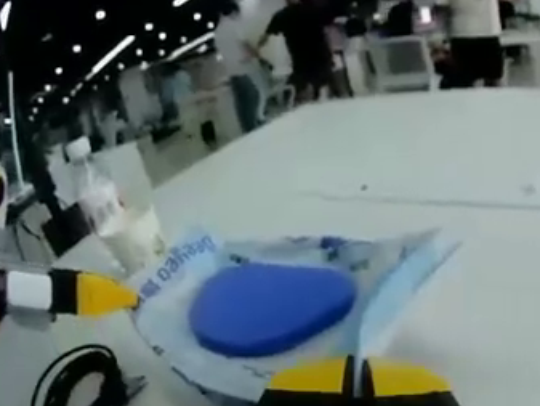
- z offset the spot at (306, 111) from the spot at (483, 117): 50.7 centimetres
- depth at the spot at (84, 371): 26.1 centimetres
- extra camera distance the spot at (156, 142) compared to the spot at (87, 211): 502.6 centimetres
- the spot at (244, 278) observed depth: 21.7 centimetres
- the spot at (114, 366) distance from lens: 23.8 centimetres
- dist the spot at (114, 366) to the spot at (244, 278): 14.5 centimetres
- the spot at (306, 111) to the spot at (156, 142) dist: 488.8 centimetres
